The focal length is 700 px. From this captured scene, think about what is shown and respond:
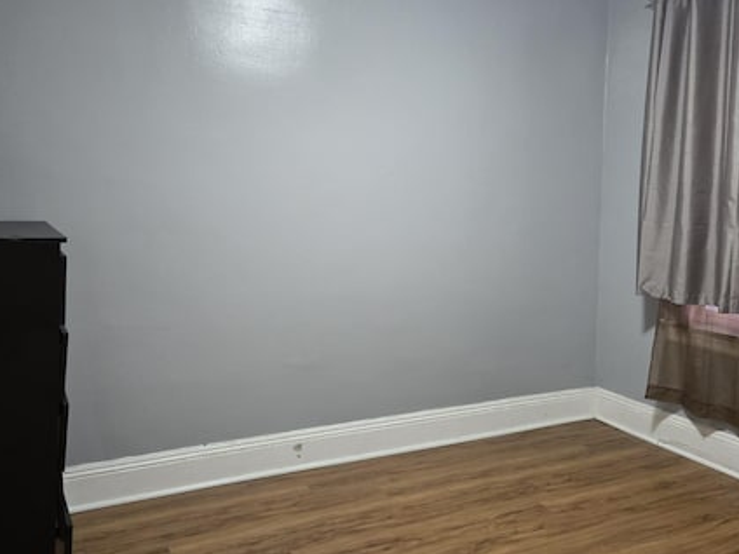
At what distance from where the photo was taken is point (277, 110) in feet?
10.3

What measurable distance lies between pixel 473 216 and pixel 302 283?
99 cm

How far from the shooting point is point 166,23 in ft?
9.42

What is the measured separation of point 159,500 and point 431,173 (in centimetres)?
193

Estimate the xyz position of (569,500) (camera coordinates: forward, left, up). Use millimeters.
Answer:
(3066, -854, -951)

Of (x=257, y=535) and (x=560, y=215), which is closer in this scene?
(x=257, y=535)

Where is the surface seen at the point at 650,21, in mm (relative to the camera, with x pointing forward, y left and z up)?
(3593, -1494, 1354)

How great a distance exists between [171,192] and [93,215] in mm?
319

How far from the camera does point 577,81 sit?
383 cm

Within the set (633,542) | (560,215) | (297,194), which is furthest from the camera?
(560,215)

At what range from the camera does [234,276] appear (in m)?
3.16

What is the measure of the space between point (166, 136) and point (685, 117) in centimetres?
236

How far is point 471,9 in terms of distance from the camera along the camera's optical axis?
349 cm

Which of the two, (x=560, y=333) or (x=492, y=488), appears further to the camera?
(x=560, y=333)

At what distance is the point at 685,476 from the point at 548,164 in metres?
1.70

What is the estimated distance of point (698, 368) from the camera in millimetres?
3409

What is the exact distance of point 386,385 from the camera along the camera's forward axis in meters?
3.55

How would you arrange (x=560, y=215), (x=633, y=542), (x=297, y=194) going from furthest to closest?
(x=560, y=215)
(x=297, y=194)
(x=633, y=542)

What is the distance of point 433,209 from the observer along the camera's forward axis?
11.6 feet

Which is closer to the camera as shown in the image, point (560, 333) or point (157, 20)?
point (157, 20)

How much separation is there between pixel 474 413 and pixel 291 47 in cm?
208

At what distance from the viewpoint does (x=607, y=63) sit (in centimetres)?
389

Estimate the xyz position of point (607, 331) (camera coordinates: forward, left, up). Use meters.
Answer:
(4.03, -1.37, -0.31)
